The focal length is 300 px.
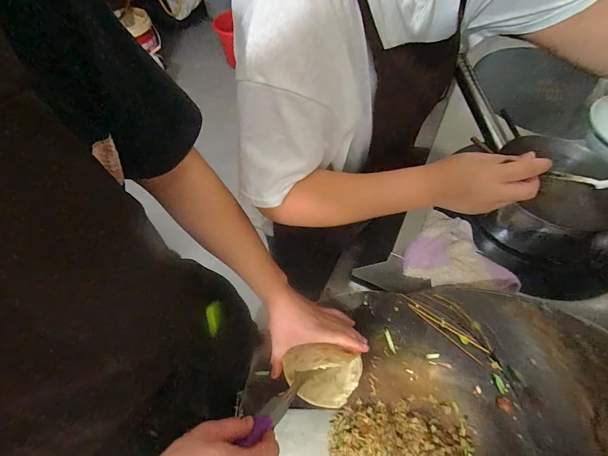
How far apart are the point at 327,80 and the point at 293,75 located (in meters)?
0.039

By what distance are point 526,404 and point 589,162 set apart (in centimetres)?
36.9

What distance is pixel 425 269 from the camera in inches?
17.93

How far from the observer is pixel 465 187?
32.4 cm

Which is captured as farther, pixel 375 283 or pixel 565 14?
pixel 375 283

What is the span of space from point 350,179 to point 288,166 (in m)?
0.086

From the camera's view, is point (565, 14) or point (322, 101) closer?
point (322, 101)

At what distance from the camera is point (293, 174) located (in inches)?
14.34

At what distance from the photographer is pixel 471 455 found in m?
0.422

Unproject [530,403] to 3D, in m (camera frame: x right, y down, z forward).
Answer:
(0.332, 0.257, 0.442)

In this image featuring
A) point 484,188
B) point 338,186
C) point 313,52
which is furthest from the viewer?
point 338,186

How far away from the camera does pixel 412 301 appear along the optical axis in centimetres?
52.7

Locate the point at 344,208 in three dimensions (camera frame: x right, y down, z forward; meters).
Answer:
(0.050, -0.024, 0.374)

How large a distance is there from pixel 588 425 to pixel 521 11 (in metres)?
0.577

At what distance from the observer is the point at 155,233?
47.7 centimetres

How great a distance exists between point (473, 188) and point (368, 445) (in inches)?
14.46

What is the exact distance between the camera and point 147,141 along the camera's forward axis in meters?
0.407

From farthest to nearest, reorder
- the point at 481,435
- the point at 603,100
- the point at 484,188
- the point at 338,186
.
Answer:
the point at 603,100, the point at 481,435, the point at 338,186, the point at 484,188

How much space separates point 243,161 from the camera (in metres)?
0.370

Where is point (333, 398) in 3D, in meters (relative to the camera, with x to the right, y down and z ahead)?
(0.041, 0.234, 0.414)

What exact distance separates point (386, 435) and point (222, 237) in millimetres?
358

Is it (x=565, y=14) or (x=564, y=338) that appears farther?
(x=564, y=338)

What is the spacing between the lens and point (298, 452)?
16.96 inches
